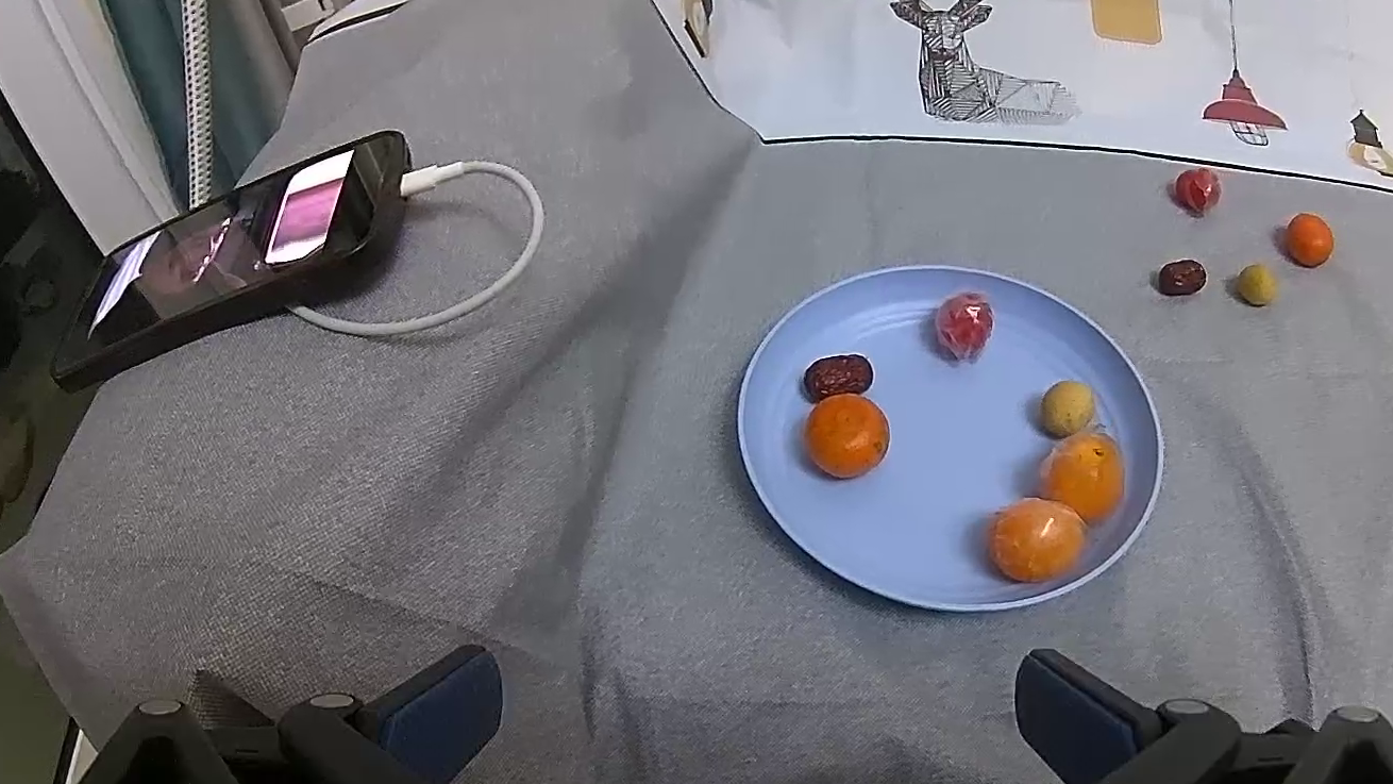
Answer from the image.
nearer the camera, the phone at pixel (x=304, y=231) or the red fruit at pixel (x=1196, y=187)	phone
the orange at pixel (x=848, y=432) width (cm)	3.8
spatial distance the orange at pixel (x=848, y=432) to the red fruit at pixel (x=1196, y=187) (cm)	32.7
distance the phone at pixel (x=304, y=231) to the small yellow-green fruit at pixel (x=1066, y=409) (cm)	33.0
lens-to-orange at pixel (x=848, y=432) distance (cm)	34.5
the small yellow-green fruit at pixel (x=1066, y=409) z distance from camera (cm)	35.7
